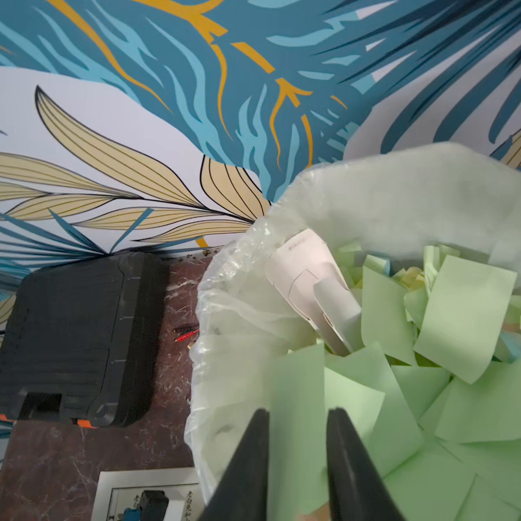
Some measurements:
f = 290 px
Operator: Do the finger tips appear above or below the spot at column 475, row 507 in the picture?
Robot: Above
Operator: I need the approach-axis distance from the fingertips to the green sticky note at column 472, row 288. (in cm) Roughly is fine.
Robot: About 11 cm
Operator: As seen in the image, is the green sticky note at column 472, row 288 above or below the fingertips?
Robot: Above
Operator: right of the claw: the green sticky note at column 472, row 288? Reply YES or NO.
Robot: YES
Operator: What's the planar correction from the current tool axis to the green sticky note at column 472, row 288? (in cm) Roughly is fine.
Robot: Right by 12 cm / down by 2 cm
